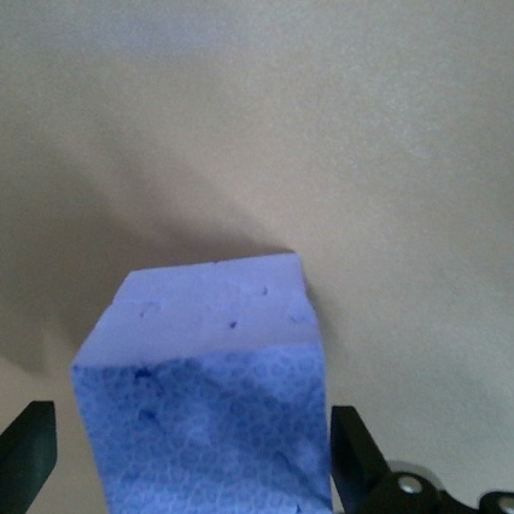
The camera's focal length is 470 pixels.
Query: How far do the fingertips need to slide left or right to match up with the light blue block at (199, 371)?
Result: Right: 5 mm
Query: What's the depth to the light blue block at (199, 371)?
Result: 103 mm
